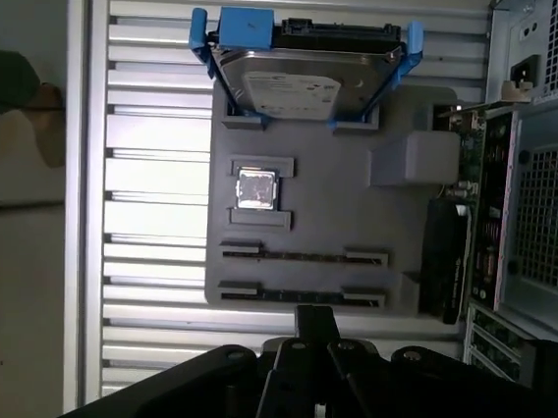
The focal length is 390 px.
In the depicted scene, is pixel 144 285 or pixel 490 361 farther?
pixel 144 285

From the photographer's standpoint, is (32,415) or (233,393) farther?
(32,415)

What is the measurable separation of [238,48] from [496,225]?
0.243 meters

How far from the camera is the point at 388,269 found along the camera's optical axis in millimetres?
347

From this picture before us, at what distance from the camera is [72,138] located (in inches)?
13.91

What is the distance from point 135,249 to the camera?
0.361 metres

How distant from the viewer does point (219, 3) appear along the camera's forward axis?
13.67 inches

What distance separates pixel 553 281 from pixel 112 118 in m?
0.368

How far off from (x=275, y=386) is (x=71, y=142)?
340mm

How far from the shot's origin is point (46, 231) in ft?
3.812

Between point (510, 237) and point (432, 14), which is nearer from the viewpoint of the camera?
point (510, 237)

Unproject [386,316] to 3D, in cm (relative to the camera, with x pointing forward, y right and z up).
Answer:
(35.5, 10.0, -9.9)

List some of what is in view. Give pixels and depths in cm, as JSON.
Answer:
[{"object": "desk", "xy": [149, 228], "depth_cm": 35.9}, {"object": "grey tray", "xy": [325, 209], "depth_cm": 34.6}, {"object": "thin dark strip", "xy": [305, 257], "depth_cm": 34.6}]

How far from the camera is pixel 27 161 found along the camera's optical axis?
117.1cm

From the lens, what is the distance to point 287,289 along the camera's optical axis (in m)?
0.350

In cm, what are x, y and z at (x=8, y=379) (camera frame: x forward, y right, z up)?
(119.9, -83.6, -52.7)

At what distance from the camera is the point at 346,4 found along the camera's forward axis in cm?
34.5

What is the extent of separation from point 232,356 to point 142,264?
27.6 cm
